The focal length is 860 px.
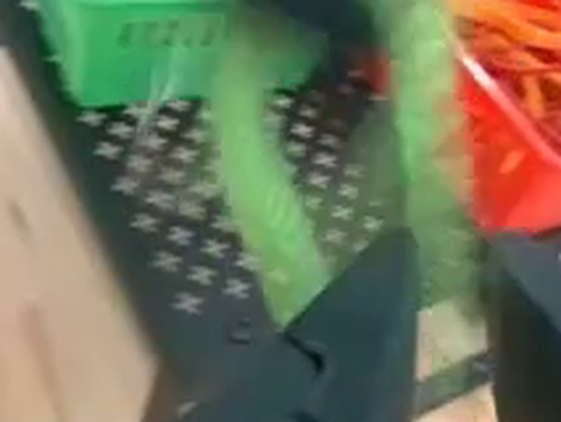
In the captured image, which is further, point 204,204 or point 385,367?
point 204,204

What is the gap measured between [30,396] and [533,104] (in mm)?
239

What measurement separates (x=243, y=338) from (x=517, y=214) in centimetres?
10.0

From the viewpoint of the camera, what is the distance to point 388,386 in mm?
68

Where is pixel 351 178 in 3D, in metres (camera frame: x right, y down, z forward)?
(0.026, -0.012, 0.305)

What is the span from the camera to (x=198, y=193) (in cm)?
28.5

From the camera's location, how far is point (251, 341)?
254 millimetres

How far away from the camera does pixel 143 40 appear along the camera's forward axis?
27.4 centimetres

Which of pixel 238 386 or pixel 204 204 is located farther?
pixel 204 204

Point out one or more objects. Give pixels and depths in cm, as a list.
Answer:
- green basket (117,6): 25.7 cm

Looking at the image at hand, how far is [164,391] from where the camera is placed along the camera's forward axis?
0.847 feet

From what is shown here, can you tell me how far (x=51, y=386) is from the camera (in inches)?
15.05

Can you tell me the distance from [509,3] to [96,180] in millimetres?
200

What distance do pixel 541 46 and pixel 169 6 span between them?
16.2 cm

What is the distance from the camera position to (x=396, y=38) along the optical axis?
0.137 meters

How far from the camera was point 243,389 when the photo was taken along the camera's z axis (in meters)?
0.068

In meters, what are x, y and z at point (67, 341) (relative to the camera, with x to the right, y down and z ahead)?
(-0.092, 0.056, 0.397)

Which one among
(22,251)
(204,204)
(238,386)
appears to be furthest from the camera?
(22,251)
